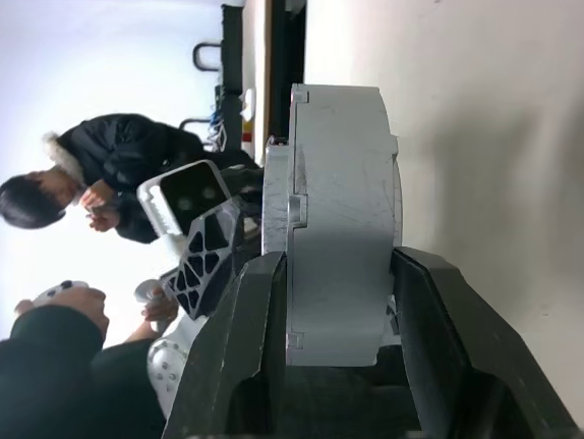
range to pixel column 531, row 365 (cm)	6
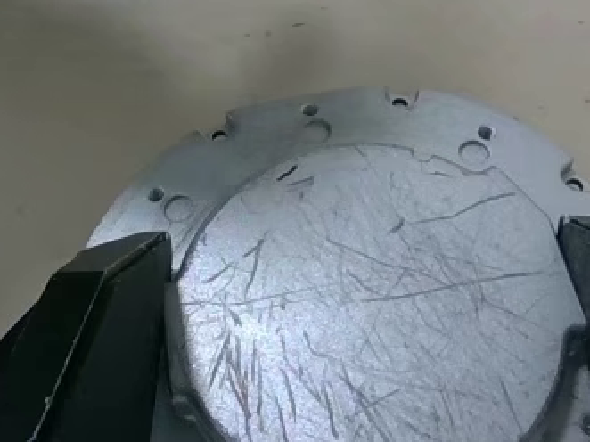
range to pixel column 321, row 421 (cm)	9
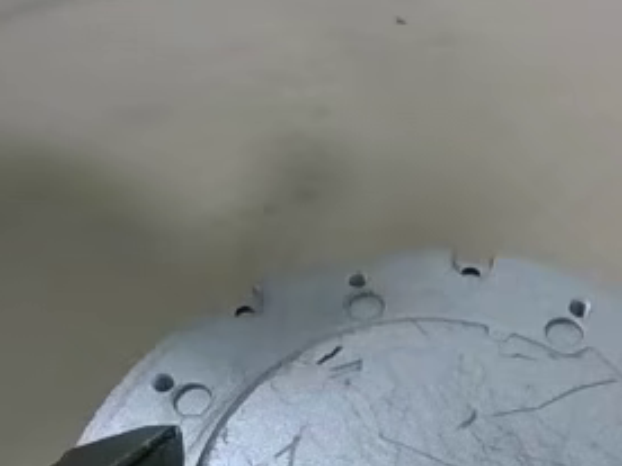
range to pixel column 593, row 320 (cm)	11
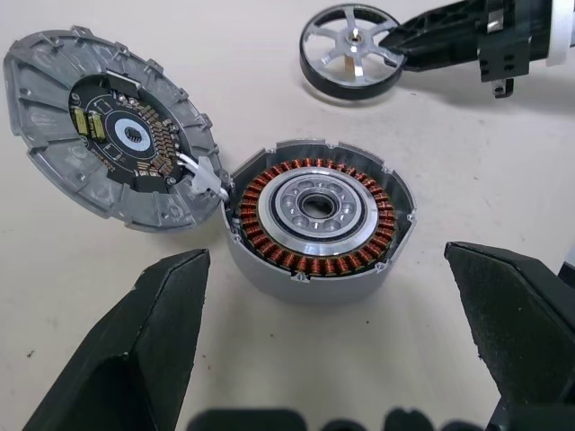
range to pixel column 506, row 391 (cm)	8
